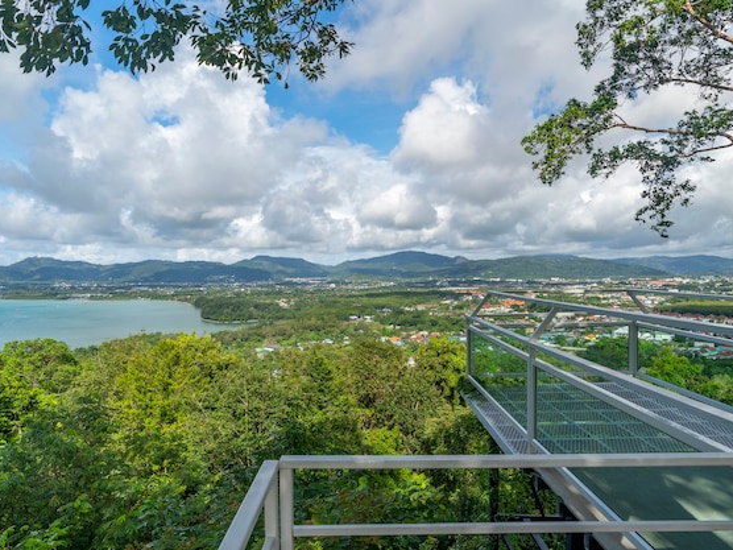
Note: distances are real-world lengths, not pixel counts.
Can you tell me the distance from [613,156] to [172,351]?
21.1 m

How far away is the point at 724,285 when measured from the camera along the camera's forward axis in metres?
6.22

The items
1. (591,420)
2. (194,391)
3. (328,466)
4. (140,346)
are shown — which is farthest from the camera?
(140,346)

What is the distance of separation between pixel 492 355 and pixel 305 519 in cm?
230

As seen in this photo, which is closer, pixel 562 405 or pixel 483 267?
pixel 562 405

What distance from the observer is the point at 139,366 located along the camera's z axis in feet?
67.4

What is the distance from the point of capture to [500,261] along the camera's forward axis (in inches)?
2944

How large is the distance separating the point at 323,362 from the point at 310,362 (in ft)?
2.32

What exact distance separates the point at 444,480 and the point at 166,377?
14083 mm

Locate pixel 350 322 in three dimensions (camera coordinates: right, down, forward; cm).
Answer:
(-219, 632, 5311)

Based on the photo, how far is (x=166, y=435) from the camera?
1095 cm

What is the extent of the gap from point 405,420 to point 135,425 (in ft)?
40.1

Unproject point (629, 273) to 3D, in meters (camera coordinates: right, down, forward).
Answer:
(19.00, -0.08, 29.02)

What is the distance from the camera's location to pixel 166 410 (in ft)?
53.9

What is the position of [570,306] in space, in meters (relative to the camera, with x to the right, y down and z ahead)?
(1.37, 0.21, 2.70)

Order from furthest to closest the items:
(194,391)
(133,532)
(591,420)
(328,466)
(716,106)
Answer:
(194,391) > (716,106) > (133,532) > (591,420) > (328,466)

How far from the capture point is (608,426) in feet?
6.69

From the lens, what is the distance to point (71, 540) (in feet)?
14.1

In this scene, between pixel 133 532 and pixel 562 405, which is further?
pixel 133 532

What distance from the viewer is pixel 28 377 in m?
15.5

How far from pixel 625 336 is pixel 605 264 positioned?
4346 cm

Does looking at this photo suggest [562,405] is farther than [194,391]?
No

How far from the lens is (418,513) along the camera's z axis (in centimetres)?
504
